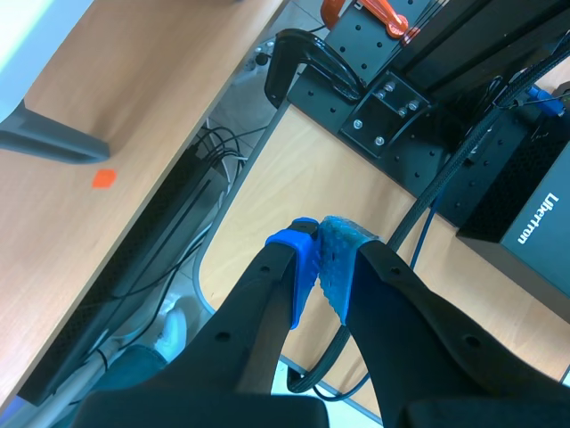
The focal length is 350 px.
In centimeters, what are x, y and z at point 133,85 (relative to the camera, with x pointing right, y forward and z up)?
(-17.1, 38.4, 15.1)

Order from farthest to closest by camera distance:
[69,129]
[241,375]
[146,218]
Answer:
[146,218]
[69,129]
[241,375]

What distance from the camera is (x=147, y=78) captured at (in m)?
0.385

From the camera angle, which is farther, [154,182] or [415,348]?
[154,182]

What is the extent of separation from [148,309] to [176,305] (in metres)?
0.085

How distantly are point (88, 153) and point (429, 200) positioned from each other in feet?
1.139

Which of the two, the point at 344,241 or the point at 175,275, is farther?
the point at 175,275

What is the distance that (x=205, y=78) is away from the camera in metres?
0.392

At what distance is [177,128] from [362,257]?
0.348 m

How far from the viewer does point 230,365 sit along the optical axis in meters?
0.062

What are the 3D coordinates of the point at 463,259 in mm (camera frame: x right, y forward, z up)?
(214, 423, -46)

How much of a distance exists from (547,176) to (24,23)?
425mm

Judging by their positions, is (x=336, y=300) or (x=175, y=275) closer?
(x=336, y=300)

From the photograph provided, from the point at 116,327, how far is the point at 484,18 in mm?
879

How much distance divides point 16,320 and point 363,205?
1.355 ft

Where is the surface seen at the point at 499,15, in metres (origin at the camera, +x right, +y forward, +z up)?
(0.129, 0.212, 0.126)

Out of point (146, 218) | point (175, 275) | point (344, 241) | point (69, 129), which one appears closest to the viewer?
point (344, 241)

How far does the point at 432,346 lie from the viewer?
0.069 metres

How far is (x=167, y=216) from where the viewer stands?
552 mm

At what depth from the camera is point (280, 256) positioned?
0.098 meters

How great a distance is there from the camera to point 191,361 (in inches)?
2.47

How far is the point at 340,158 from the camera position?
399 mm

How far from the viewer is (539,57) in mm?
229
